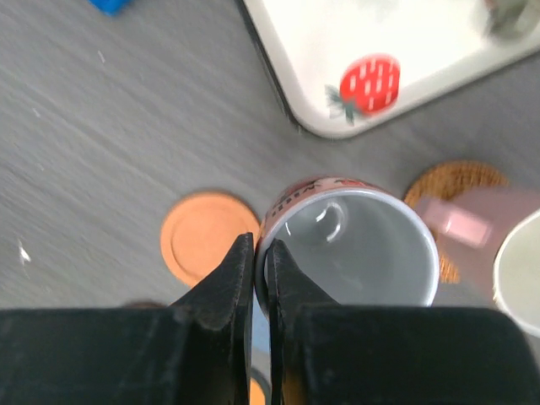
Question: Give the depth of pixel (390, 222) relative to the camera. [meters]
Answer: about 0.150 m

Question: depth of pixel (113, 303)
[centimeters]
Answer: about 33.4 cm

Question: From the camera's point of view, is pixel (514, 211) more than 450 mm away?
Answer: no

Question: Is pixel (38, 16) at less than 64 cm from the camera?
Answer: yes

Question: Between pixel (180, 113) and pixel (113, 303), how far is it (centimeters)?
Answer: about 18.4 cm

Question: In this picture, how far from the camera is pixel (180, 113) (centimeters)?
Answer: about 30.3 cm

